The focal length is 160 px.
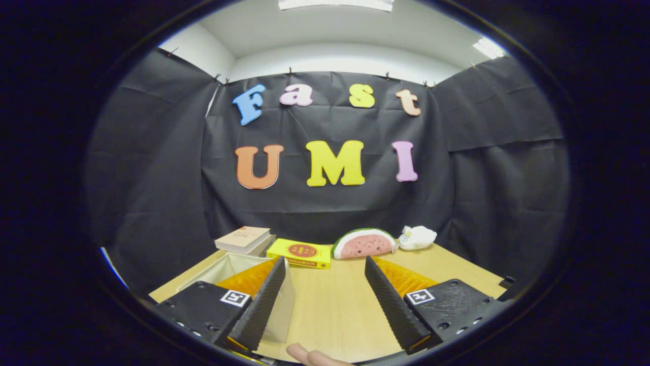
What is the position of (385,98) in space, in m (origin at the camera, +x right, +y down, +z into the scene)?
(0.434, -0.774, 1.047)

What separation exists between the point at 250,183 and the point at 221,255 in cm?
57.4

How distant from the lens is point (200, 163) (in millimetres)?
927

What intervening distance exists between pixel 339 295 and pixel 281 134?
1064 millimetres

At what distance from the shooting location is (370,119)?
1.038 m

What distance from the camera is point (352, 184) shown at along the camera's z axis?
40.01 inches

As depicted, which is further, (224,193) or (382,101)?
(382,101)

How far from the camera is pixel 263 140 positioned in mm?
1027

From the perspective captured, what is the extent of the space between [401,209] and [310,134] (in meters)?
0.836

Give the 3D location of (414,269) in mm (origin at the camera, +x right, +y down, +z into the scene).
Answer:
(334, 378, 502)

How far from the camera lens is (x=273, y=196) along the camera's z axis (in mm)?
988

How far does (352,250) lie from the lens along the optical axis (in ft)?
2.164

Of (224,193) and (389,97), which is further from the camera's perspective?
(389,97)

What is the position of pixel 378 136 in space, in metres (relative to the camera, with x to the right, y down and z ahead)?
(0.332, -0.385, 1.037)

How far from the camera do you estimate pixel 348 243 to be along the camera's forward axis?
0.670 meters

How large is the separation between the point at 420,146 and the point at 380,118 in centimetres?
37.2

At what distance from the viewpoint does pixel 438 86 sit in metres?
0.927

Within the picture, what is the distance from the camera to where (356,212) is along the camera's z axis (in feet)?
3.270

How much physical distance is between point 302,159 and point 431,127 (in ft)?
3.353

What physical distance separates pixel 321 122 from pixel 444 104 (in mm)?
1060

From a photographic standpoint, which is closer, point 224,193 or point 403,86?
point 224,193
